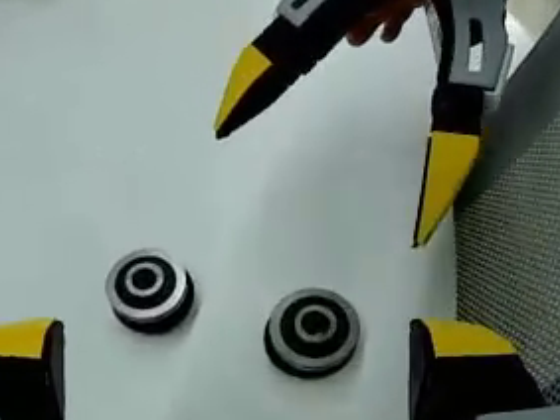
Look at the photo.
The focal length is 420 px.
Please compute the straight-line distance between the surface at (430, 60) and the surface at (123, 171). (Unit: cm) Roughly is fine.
31 cm.

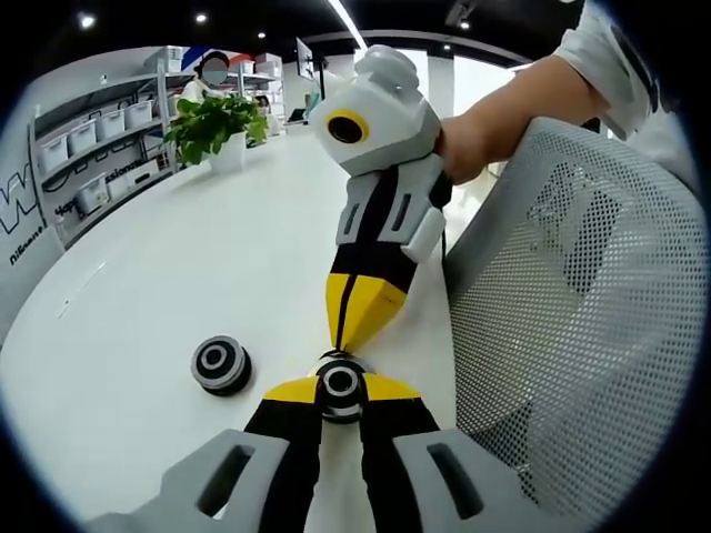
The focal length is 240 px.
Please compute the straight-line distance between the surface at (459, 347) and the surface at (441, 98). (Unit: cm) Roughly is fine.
578 cm.

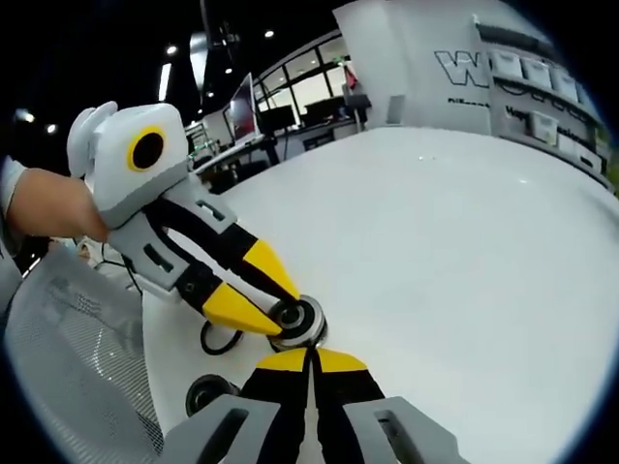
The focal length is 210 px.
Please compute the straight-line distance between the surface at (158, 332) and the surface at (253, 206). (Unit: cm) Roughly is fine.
28 cm.

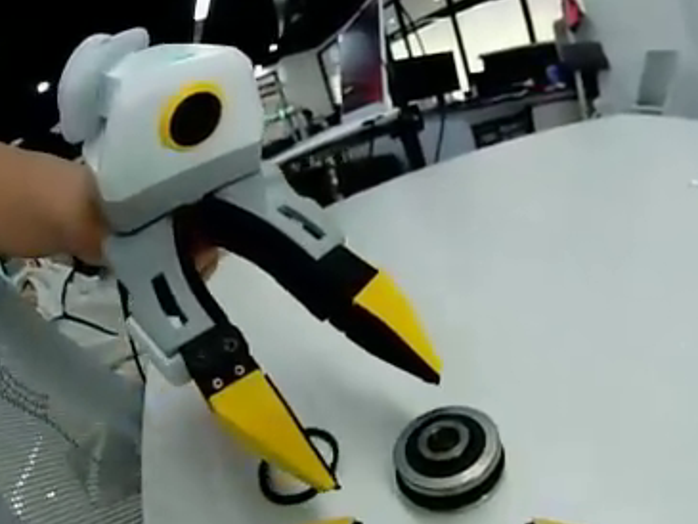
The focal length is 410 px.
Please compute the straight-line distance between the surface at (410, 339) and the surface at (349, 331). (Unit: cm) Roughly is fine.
3 cm.

